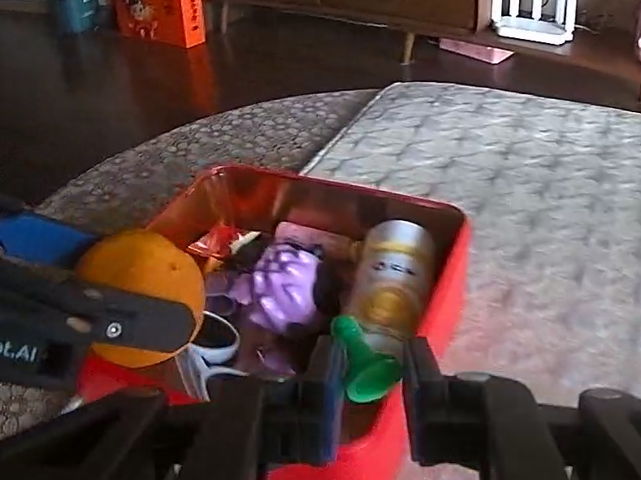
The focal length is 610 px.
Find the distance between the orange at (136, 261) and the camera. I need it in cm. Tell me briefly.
Roughly 19.6 centimeters from the viewpoint.
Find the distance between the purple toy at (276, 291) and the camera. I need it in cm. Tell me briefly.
Roughly 32.0 centimeters from the viewpoint.
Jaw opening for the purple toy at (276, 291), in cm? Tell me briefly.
About 5.1 centimeters across.
